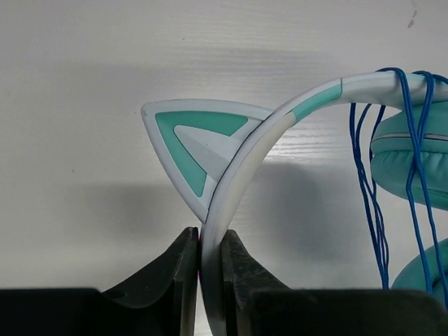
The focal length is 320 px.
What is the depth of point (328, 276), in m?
0.255
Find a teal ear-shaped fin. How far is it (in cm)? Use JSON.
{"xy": [197, 134], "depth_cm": 12.4}
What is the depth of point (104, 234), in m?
0.219
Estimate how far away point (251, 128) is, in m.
0.126
